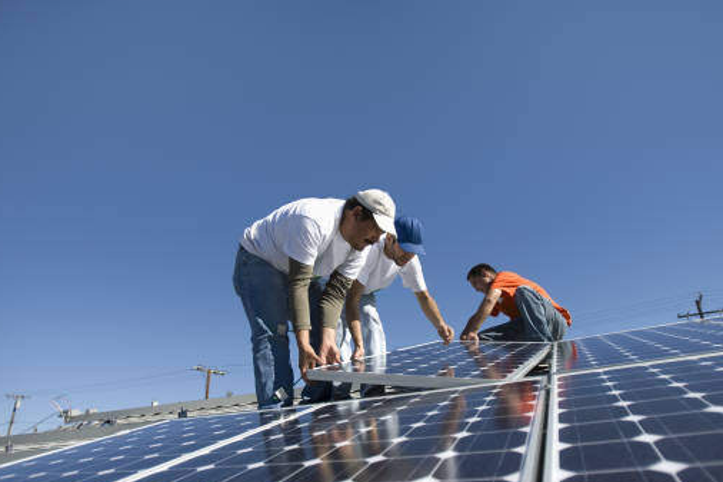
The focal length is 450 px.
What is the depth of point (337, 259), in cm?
273.4
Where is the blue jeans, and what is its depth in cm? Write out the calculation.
Location: (266, 325)
Opposite edges: (253, 255), (276, 405)
Span in pixels = √((276 − 253)² + (405 − 255)²) = 152 px
Physical span ≈ 86.4 cm
Depth = focal length × physical span ÷ span in pixels = 450 × 86.4 ÷ 152 = 255.8 cm
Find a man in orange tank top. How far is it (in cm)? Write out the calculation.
Location: (516, 306)
Opposite edges: (469, 282), (565, 329)
Span in pixels = √((565 − 469)² + (329 − 282)²) = 107 px
Physical span ≈ 85.4 cm
Depth = focal length × physical span ÷ span in pixels = 450 × 85.4 ÷ 107 = 359.2 cm
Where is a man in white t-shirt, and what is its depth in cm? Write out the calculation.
Location: (299, 278)
Opposite edges: (259, 406), (336, 200)
Span in pixels = √((336 − 259)² + (406 − 200)²) = 220 px
Physical span ≈ 124.9 cm
Depth = focal length × physical span ÷ span in pixels = 450 × 124.9 ÷ 220 = 255.5 cm
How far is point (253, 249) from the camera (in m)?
2.592
